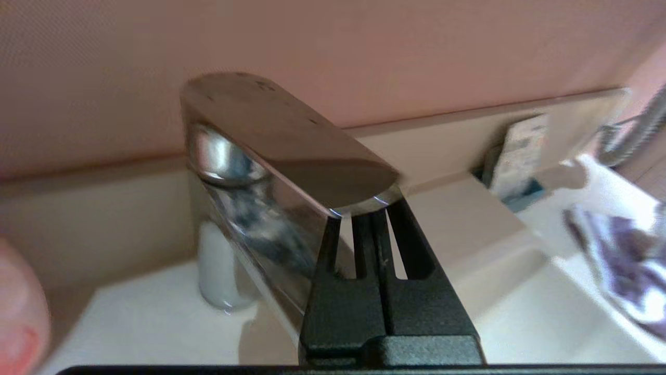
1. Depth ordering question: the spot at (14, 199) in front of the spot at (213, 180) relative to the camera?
No
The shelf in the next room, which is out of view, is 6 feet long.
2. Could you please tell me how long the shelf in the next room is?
6 feet
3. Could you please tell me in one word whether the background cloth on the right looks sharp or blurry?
Blurry
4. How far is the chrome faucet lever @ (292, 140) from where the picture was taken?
10.6 cm
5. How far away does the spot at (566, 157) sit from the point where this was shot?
55.0 cm
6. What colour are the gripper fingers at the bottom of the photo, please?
Black
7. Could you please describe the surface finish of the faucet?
Shiny and reflective
